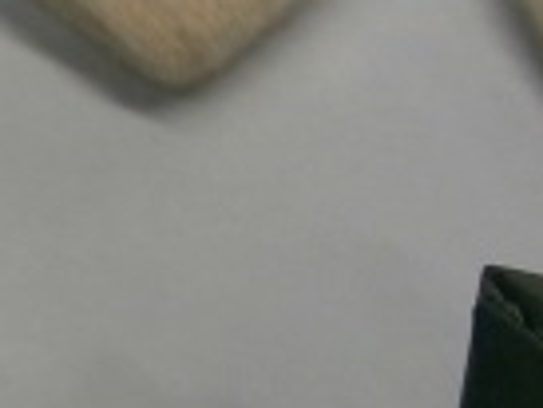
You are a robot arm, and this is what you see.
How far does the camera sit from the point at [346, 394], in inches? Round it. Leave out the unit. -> 6
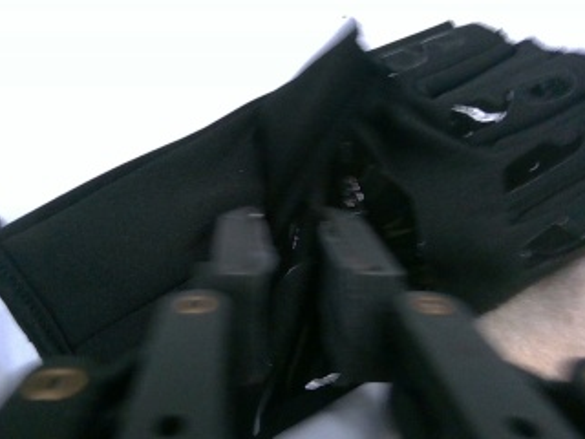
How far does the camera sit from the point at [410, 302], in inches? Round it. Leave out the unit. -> 3
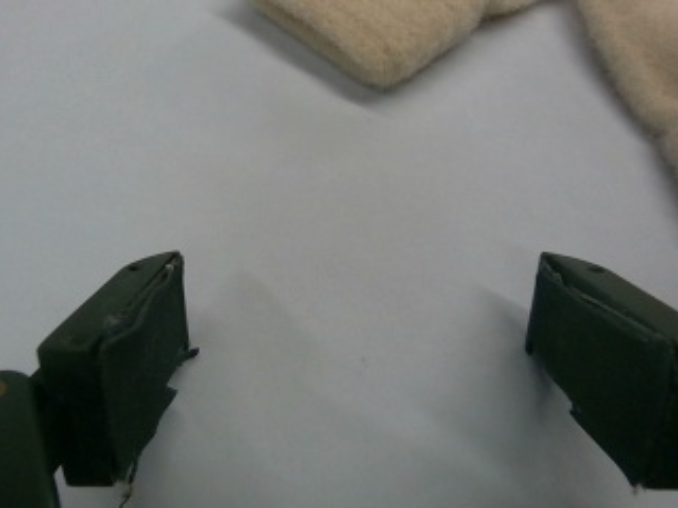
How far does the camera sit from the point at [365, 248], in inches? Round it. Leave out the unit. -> 5
